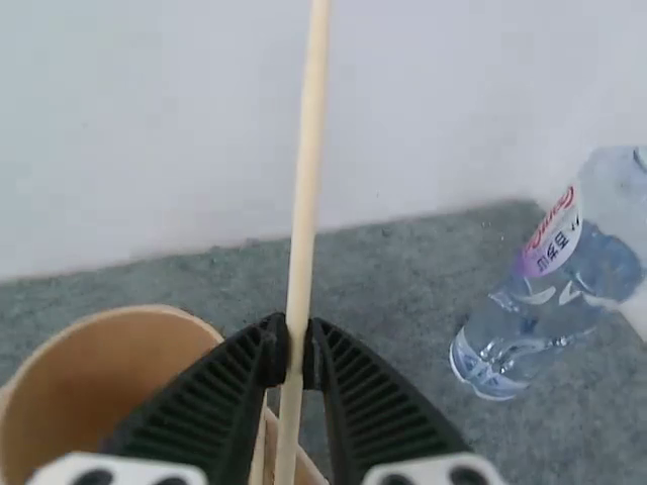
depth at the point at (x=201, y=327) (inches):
6.7
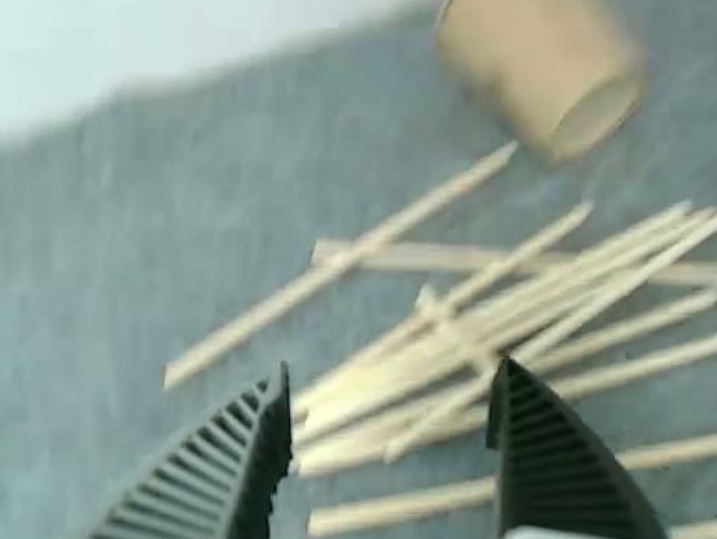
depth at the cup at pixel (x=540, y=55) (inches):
10.9
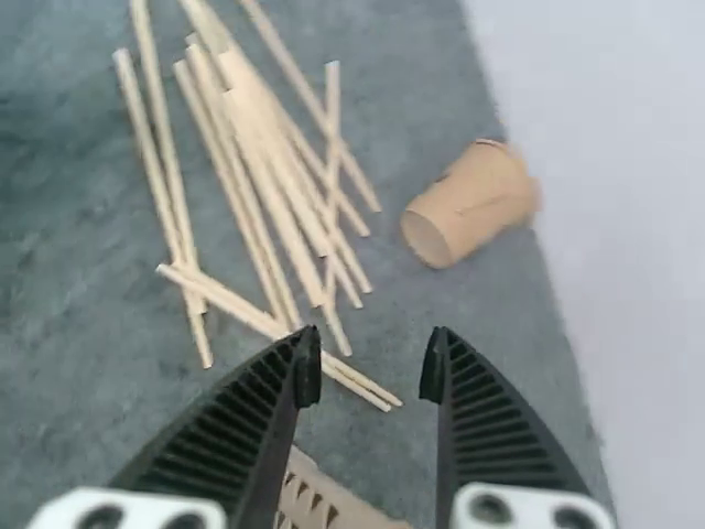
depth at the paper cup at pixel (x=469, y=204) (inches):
14.0
